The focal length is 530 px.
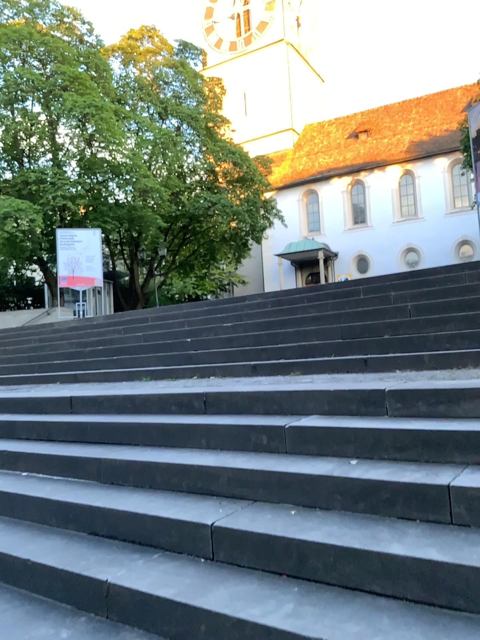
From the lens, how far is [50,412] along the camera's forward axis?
4.19 m

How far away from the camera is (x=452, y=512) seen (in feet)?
6.46

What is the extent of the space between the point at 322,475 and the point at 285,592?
596 mm

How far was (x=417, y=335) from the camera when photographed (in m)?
4.59

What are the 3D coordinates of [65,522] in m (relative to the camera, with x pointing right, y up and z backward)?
(-0.88, -1.06, -2.70)

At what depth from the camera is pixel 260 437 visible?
9.34 ft

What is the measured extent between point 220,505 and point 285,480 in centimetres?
32

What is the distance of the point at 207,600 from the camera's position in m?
1.78

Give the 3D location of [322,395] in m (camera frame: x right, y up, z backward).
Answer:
(0.48, -0.47, -3.09)

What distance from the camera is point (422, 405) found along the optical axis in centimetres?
273

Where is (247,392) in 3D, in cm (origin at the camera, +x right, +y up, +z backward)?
(5, -50, -336)

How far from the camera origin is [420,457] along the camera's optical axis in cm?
228

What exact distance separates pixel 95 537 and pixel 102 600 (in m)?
0.47

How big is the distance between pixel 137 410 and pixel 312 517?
1972 mm

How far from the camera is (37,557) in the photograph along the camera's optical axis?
92.0 inches

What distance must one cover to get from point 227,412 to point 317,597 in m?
1.63

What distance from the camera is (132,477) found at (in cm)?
289

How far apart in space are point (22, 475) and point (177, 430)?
3.16 feet
